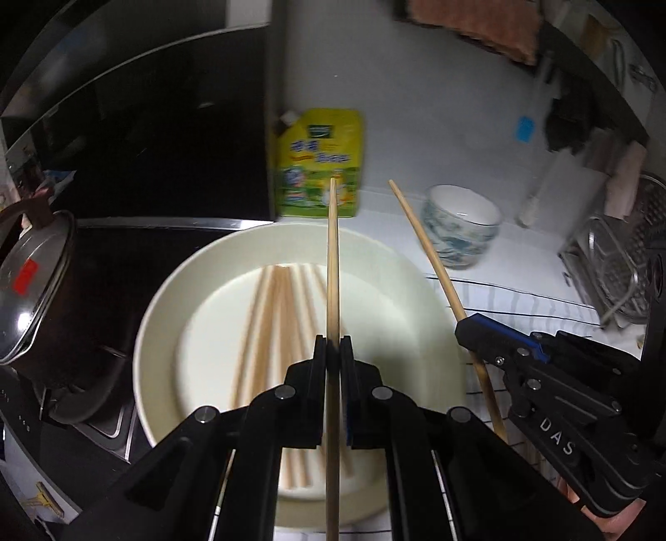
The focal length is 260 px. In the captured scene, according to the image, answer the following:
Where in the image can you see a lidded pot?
[38,283]

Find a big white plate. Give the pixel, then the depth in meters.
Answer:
[167, 325], 0.212 meters

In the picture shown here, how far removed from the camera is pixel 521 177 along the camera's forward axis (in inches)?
13.56

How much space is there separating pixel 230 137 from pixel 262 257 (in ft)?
0.530

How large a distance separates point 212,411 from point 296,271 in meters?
0.242

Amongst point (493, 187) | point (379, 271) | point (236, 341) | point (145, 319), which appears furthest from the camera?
point (493, 187)

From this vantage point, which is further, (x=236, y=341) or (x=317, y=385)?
(x=236, y=341)

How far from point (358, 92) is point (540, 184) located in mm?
376

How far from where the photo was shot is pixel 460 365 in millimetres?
193

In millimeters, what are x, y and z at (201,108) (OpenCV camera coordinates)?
(-161, -209, 231)

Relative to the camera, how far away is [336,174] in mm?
365

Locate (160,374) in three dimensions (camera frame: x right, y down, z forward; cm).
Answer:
(-16.3, 9.0, 18.8)

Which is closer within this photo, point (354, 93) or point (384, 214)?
point (354, 93)

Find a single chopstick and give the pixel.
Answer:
(333, 266)

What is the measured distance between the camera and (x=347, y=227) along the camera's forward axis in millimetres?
402

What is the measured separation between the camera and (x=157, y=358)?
191mm

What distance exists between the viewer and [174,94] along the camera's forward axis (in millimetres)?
209

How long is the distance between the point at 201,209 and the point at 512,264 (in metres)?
0.561

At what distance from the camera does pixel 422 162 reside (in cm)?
36.3

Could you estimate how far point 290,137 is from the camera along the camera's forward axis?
32.5 cm
